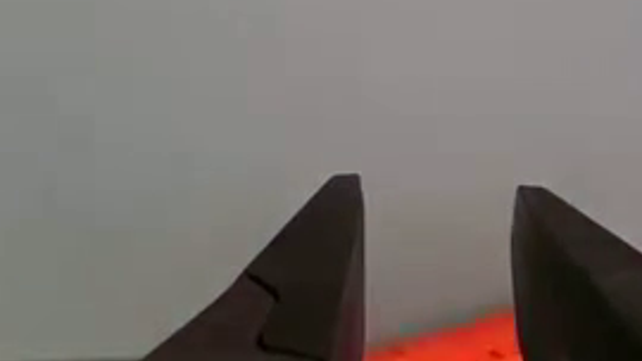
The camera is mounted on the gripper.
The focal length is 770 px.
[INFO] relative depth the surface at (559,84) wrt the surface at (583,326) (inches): 4.7
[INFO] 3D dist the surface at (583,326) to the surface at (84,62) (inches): 5.4
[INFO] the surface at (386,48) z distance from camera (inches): 7.5
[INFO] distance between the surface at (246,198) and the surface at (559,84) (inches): 3.4
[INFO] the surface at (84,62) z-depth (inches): 7.1
